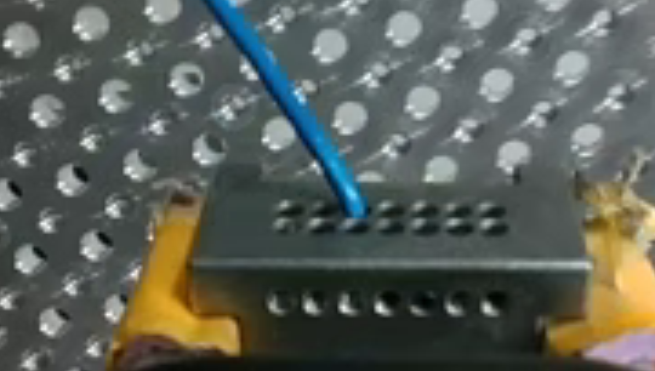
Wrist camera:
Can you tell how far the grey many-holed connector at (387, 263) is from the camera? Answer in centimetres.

approximately 11.5 centimetres

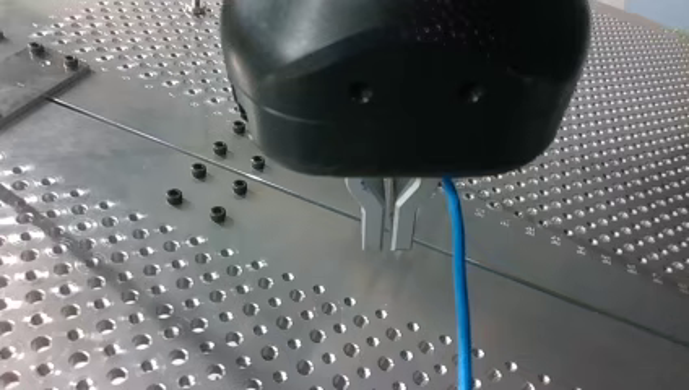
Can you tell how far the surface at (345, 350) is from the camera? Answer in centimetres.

approximately 27.4 centimetres

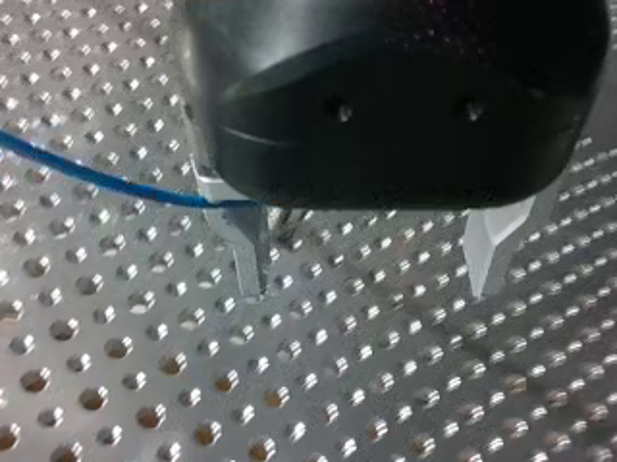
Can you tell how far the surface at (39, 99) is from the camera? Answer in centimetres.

approximately 27.2 centimetres

